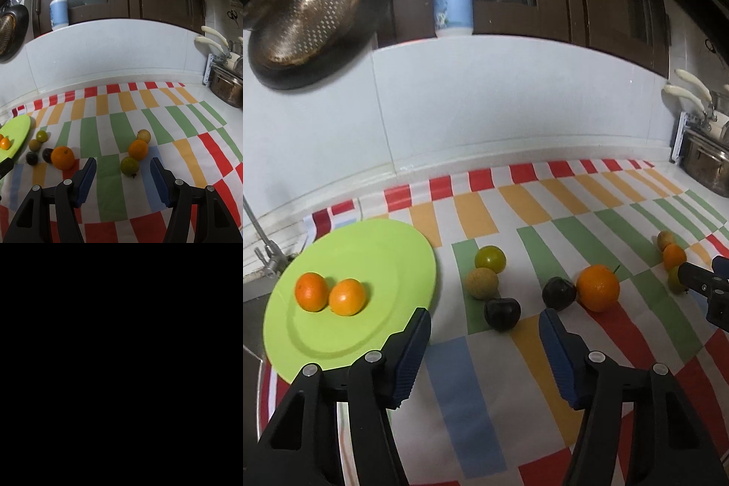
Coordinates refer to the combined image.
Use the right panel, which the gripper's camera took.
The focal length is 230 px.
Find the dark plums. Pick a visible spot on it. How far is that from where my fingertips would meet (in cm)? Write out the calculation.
Where the fingertips would meet: at (484, 313), depth ~ 13.1 cm
Dark plums: at (502, 312), depth ~ 16.6 cm
Ahead = object depth - fingertip depth = 16.6 - 13.1 = 3.5 cm
Right of the fingertips ~ 1.4 cm
Down from the fingertips ~ 0.9 cm
Straight-line distance = sqrt(ahead**2 + right**2 + down**2) = sqrt(3.5**2 + 1.4**2 + 0.9**2) = 3.9 cm
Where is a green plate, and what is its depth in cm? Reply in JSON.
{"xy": [398, 254], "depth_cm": 23.4}
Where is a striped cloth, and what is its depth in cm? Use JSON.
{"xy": [473, 404], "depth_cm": 13.4}
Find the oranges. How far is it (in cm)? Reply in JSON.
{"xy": [347, 302], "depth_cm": 17.5}
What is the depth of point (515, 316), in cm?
16.8
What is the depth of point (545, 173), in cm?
37.2
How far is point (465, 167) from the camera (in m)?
0.35
